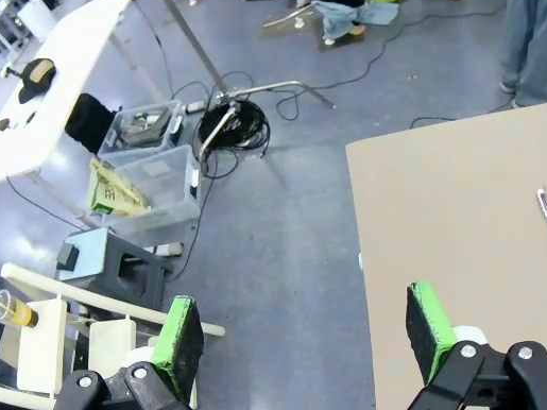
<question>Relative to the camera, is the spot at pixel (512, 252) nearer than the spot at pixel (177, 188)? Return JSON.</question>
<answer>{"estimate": true}</answer>
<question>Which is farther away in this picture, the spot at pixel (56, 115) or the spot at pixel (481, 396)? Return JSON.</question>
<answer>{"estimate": "spot at pixel (56, 115)"}</answer>
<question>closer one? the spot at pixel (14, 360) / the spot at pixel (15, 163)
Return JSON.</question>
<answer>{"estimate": "spot at pixel (15, 163)"}</answer>
